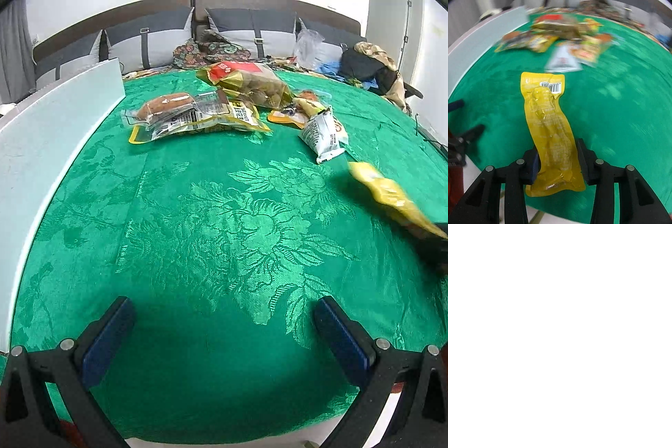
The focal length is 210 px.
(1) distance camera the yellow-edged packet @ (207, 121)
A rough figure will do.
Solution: 22 cm
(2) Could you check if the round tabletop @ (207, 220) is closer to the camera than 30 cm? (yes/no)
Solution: Yes
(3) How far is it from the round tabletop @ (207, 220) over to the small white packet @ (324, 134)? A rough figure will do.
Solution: 15 cm
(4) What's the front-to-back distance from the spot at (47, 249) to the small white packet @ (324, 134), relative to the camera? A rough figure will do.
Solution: 5 cm
